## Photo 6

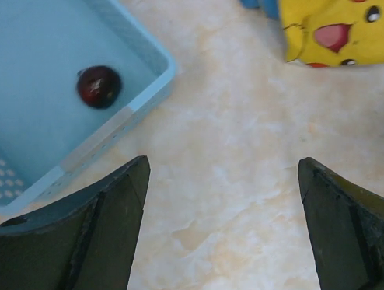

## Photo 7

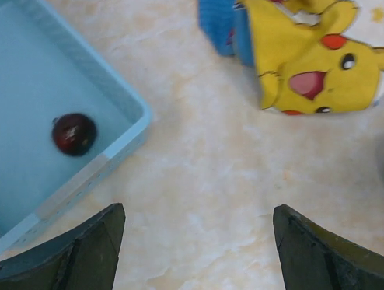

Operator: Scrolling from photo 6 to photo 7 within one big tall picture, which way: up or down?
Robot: up
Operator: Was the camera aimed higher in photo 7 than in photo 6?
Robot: yes
